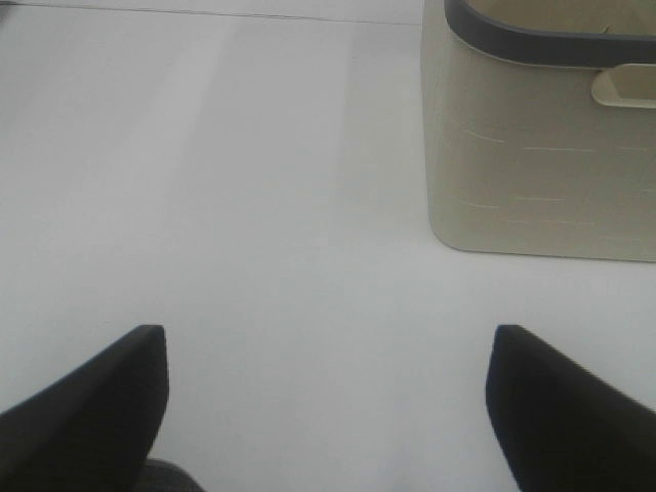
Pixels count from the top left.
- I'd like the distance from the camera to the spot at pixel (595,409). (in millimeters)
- 82 millimeters
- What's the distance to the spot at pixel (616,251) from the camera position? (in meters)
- 0.413 meters
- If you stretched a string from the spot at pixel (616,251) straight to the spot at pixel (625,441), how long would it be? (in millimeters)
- 389 millimeters
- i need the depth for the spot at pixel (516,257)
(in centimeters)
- 42.9 centimeters
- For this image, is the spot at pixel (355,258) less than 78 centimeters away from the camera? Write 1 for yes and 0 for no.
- 1
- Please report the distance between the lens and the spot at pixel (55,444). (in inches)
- 2.9 inches
